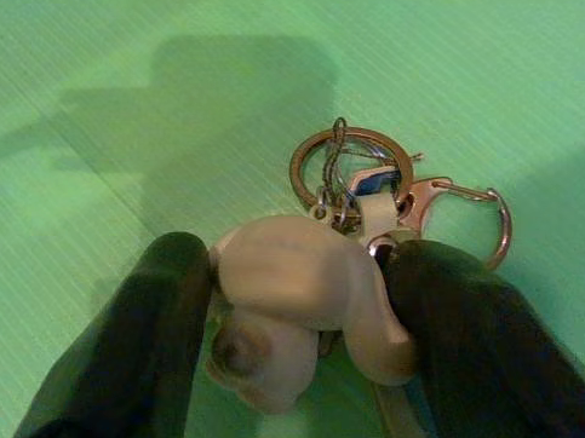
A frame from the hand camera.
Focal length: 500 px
Is the surface at (153, 81) more in the foreground than the surface at (275, 300)?
no
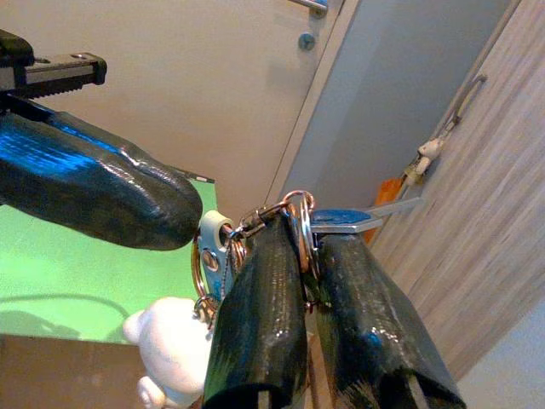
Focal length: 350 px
Is the surface at (433, 221) more in the foreground than the surface at (75, 284)?
no
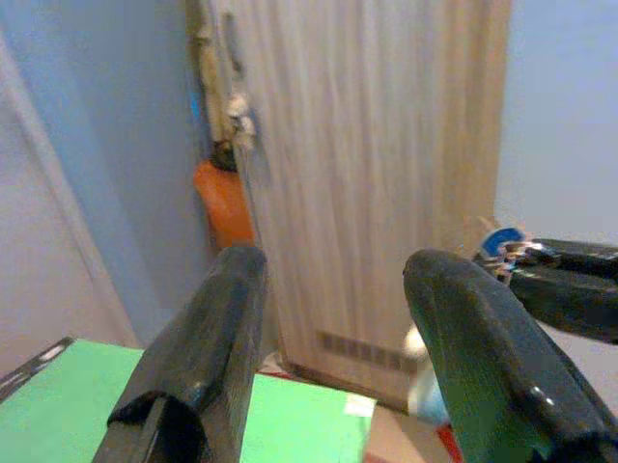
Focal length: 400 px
Is the surface at (29, 94) more in the foreground than the surface at (71, 341)?
no
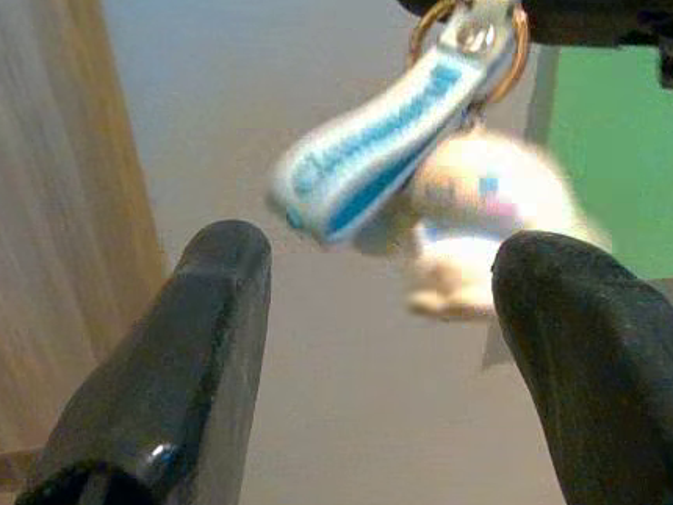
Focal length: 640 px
Is the surface at (479, 196) more in the foreground than the surface at (615, 349)?
no
